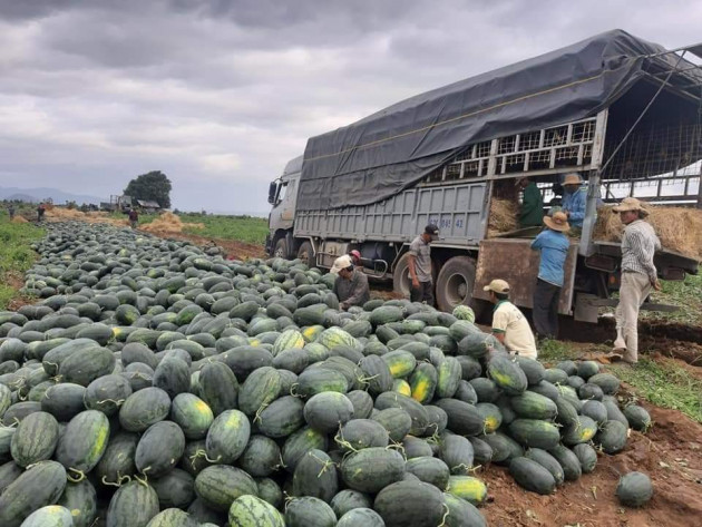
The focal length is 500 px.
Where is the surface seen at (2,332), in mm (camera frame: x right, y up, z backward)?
(-4198, -833, -6082)

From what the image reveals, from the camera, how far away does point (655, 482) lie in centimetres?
436

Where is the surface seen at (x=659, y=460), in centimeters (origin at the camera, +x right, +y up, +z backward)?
(291, -186, -477)

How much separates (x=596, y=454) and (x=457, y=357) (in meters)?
1.65

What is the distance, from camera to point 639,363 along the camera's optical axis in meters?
7.20

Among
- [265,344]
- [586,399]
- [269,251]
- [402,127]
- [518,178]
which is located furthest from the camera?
[269,251]

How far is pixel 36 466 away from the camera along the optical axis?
2705mm

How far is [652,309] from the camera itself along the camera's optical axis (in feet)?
27.5

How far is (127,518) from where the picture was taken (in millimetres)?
2627

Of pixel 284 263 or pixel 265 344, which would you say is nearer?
pixel 265 344

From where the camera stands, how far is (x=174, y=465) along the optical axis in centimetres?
296

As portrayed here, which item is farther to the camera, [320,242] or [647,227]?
[320,242]

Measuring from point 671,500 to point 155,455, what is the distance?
4.01m

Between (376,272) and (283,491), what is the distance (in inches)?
407

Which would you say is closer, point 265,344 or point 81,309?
point 265,344

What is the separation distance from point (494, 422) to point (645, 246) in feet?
14.1

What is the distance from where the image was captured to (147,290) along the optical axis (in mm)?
7508

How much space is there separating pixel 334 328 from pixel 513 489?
199 centimetres

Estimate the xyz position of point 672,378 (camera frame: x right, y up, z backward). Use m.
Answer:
(4.30, -1.53, -6.74)

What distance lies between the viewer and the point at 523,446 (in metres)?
4.39

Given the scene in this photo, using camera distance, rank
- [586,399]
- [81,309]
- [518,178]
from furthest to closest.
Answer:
[518,178], [81,309], [586,399]

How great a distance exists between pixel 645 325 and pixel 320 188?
32.0ft

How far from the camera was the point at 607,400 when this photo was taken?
537 cm
